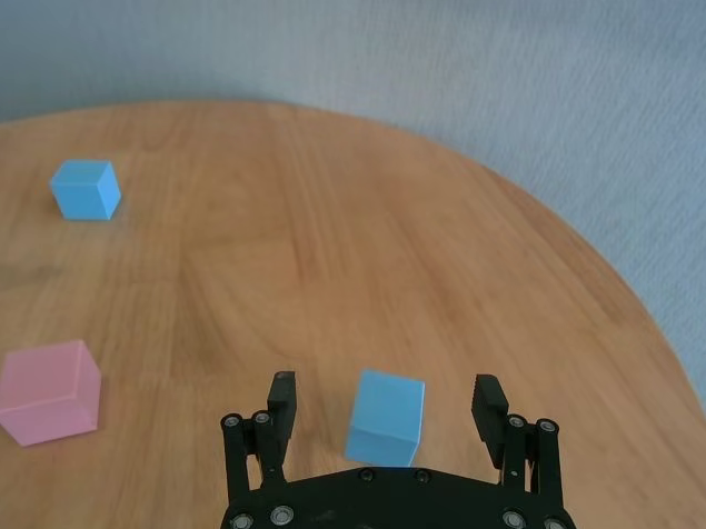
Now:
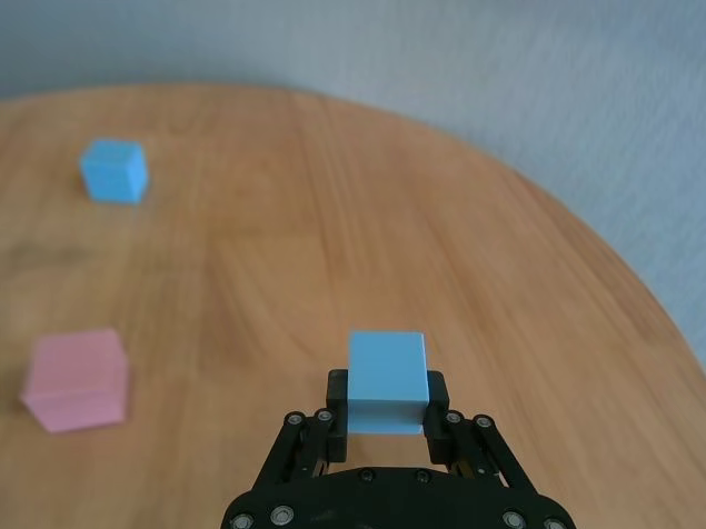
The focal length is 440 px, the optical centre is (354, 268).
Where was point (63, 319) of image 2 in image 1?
[37, 336]
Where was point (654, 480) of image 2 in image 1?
[622, 456]
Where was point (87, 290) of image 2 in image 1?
[60, 306]
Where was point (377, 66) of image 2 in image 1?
[344, 73]
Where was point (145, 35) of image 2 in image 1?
[117, 56]
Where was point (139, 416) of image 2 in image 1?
[112, 424]
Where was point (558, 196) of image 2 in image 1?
[531, 189]
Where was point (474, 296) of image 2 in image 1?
[444, 289]
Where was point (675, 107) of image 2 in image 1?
[634, 95]
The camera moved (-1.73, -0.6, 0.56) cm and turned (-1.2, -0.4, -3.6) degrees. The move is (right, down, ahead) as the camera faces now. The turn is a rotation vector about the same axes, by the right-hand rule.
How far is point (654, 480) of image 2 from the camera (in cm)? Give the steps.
Same point in image 1: (622, 456)
Lens distortion: small
Corrected for the turn = (622, 456) rotated by (1.2, 0.4, 3.6) degrees = (612, 462)
Shift in x = 612 − 654 = -42 px
Pixels from centre = 612 − 354 = 258 px
Depth = (focal length × move right − pixels from centre × move ahead) ÷ shift = (440 × (-1.73) − 258 × 0.56) ÷ (-42) = (-761.2 − 144.48) ÷ (-42) = -905.68 ÷ (-42) = 21.6 cm
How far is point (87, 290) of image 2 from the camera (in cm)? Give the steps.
Same point in image 1: (60, 306)
Lens distortion: small
Corrected for the turn = (60, 306) rotated by (1.2, 0.4, 3.6) degrees = (63, 278)
Shift in x = 63 − 87 = -24 px
Pixels from centre = 63 − 354 = -291 px
Depth = (focal length × move right − pixels from centre × move ahead) ÷ shift = (440 × (-1.73) − (-291) × 0.56) ÷ (-24) = (-761.2 − (-162.96)) ÷ (-24) = -598.24 ÷ (-24) = 24.9 cm
